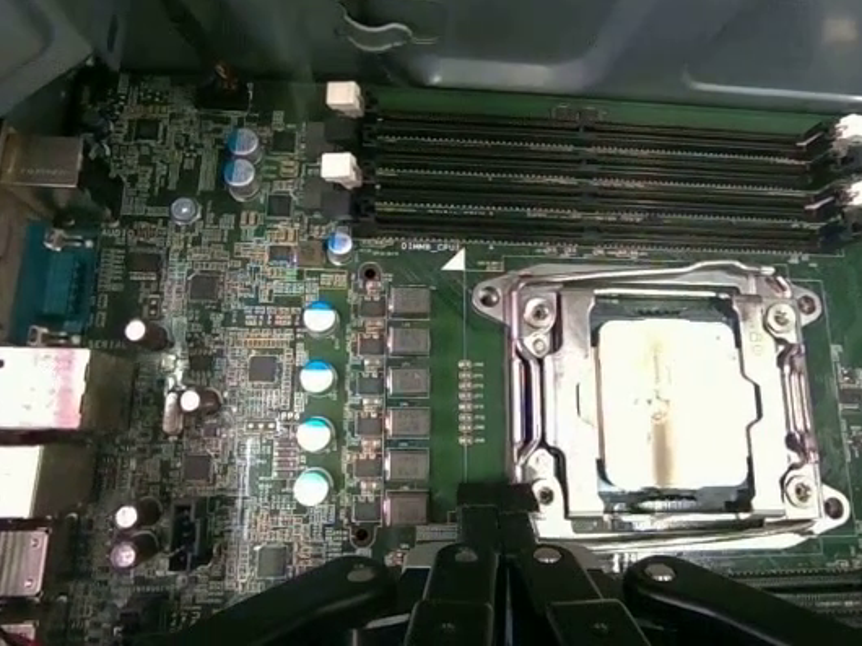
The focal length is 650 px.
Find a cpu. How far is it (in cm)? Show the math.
Position in the image: (670, 397)
Edge pixels: (674, 318), (678, 489)
Span in pixels = sqrt((678 - 674)^2 + (489 - 318)^2) = 171 px
True span: about 4.4 cm
Depth = focal length * true span / span in pixels = 650 * 4.4 / 171 = 16.7 cm
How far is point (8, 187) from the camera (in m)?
0.15
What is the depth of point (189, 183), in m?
0.18
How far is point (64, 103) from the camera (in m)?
0.17
